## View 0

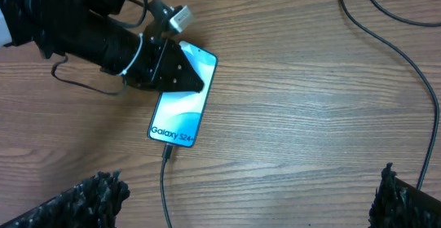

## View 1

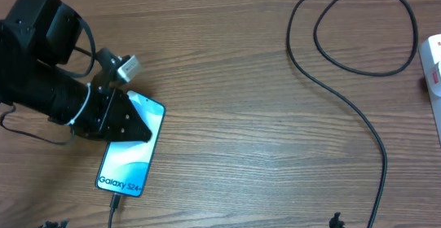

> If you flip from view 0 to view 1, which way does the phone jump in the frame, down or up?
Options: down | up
down
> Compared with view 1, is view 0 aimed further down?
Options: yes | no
yes
